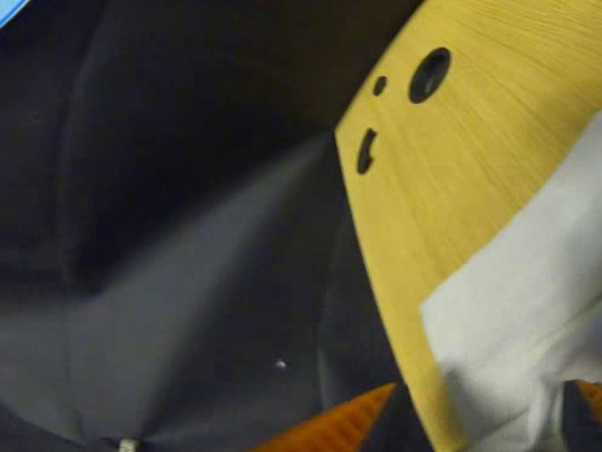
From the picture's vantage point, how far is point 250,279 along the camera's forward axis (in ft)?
1.502

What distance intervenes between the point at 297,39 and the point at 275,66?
37 millimetres

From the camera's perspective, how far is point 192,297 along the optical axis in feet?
1.456

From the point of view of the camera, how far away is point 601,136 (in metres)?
0.114

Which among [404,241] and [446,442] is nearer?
[446,442]

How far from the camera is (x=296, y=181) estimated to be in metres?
0.475

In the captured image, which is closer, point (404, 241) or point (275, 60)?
point (404, 241)

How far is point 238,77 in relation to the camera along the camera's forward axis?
0.366 meters

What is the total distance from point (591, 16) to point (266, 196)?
0.389 meters

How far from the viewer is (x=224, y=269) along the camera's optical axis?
0.453m

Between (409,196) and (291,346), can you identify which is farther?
(291,346)

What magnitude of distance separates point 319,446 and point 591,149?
0.159 meters

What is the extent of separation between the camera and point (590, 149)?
12.0cm

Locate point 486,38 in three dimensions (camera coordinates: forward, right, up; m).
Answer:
(0.226, 0.117, 0.155)

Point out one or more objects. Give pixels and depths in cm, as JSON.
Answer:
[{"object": "yellow wooden table", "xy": [561, 20], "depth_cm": 16.2}]

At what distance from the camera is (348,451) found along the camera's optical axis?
10.0 centimetres

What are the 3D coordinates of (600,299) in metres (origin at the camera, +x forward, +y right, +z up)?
(0.103, 0.100, -0.031)

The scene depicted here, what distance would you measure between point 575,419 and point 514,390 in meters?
0.047
